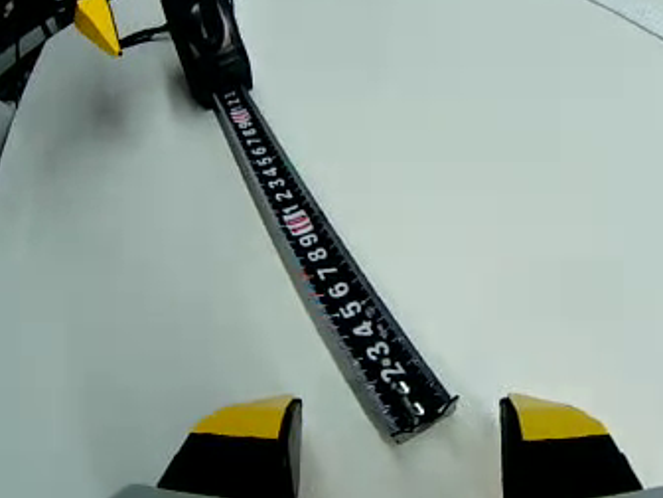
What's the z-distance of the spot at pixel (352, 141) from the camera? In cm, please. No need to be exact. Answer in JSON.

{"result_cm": 23}

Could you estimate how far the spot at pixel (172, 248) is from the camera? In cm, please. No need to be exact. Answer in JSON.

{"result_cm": 21}

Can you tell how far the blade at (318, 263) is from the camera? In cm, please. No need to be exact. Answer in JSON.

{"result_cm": 17}

